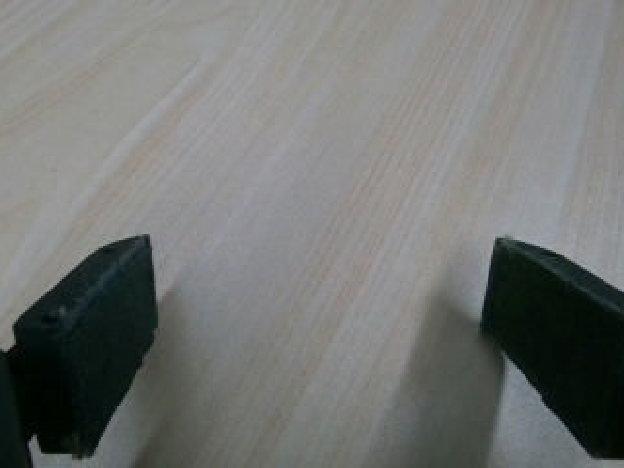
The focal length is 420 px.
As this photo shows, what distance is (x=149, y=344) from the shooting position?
0.093m

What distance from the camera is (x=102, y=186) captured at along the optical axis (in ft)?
0.381

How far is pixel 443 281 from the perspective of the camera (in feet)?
0.364

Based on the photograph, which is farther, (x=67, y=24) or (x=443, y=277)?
(x=67, y=24)

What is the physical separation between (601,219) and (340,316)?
0.081 metres

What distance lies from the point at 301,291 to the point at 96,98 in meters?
0.092

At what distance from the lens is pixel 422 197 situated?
0.404 feet

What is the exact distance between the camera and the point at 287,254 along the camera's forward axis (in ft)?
0.364

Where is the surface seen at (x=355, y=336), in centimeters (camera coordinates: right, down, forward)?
(1.0, 2.5, 10.2)

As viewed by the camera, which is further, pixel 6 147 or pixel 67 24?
pixel 67 24

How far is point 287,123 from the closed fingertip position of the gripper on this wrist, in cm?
4.7

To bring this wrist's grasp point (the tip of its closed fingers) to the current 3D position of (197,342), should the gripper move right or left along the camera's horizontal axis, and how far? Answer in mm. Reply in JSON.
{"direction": "left", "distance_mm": 29}

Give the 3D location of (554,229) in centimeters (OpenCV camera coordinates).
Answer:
(6.7, -0.1, 12.2)

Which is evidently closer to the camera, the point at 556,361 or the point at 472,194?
the point at 556,361

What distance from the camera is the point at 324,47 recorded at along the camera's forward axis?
0.151 m

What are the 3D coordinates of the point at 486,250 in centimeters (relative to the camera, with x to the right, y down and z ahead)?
(4.7, 0.4, 11.7)

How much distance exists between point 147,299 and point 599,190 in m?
0.129

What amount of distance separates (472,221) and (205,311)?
76mm

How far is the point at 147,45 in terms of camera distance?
0.476ft

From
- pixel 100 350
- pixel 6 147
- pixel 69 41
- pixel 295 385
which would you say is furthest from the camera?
pixel 69 41

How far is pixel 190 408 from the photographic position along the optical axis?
91 mm

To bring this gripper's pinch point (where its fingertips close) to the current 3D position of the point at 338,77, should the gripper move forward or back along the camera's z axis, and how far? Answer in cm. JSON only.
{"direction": "forward", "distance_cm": 3.1}

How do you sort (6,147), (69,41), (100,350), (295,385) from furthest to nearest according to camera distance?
1. (69,41)
2. (6,147)
3. (295,385)
4. (100,350)

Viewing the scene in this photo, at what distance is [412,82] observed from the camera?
146mm

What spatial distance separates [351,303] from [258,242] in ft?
0.095

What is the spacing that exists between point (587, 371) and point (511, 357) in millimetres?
24

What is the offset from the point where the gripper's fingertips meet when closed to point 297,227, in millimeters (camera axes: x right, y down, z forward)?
(-6, -8, 2)
